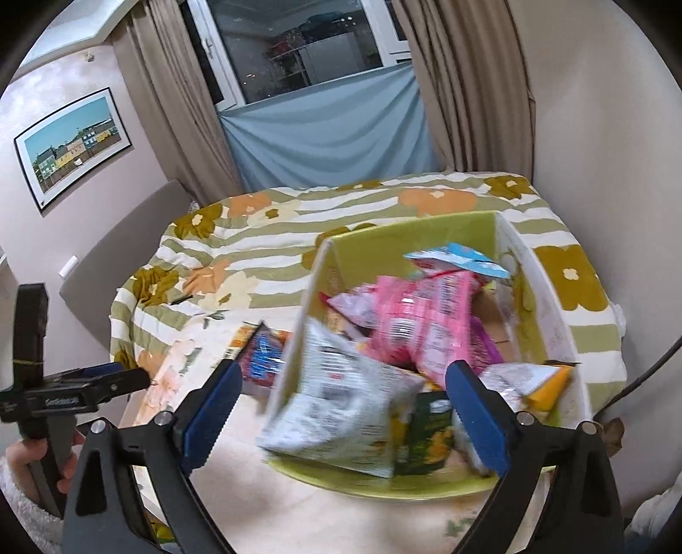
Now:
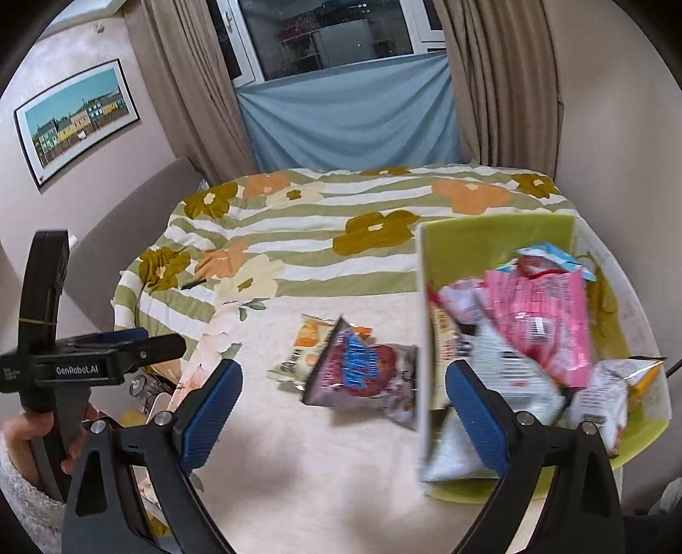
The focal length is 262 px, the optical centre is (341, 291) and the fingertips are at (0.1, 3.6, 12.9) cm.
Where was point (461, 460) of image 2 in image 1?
[287, 435]
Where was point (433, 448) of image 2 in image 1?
[272, 422]
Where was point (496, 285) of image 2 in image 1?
[386, 289]
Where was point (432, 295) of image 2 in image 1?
[326, 301]
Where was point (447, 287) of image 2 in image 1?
[345, 294]
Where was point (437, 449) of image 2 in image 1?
[273, 424]
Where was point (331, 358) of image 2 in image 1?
[246, 355]
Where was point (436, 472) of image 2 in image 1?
[267, 442]
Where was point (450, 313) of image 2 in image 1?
[345, 316]
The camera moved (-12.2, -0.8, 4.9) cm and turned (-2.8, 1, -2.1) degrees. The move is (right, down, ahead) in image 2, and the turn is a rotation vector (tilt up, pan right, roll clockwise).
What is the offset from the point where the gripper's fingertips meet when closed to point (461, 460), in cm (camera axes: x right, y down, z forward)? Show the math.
In image 1: (287, 435)
Lens distortion: too large to triangulate
Depth ≈ 12.5 cm
Right of the camera ≈ 7.4 cm
Down from the camera ≈ 10.5 cm
From the fingertips = (right, down, depth) - fingertips = (7.4, 10.5, 12.5) - (0.1, 3.6, 12.9) = (7.3, 6.9, -0.4) cm
Between the fingers? no
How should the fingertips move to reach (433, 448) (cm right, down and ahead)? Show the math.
In image 1: (272, 422)
Lens distortion: too large to triangulate
Depth ≈ 14.7 cm
Right of the camera ≈ 6.2 cm
Down from the camera ≈ 10.8 cm
From the fingertips = (right, down, depth) - fingertips = (6.2, 10.8, 14.7) - (0.1, 3.6, 12.9) = (6.1, 7.2, 1.8) cm
Between the fingers? no
